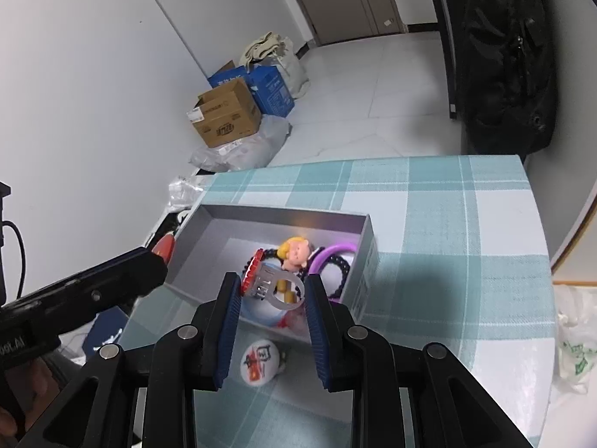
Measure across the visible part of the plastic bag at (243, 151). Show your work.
Actual size ≈ 43.8 cm
Endpoints: (206, 170), (290, 128)
Size in pixels = √((290 - 206)² + (170 - 128)²) = 94 px
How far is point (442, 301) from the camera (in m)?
0.166
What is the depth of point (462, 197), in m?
0.211
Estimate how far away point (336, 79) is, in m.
1.489
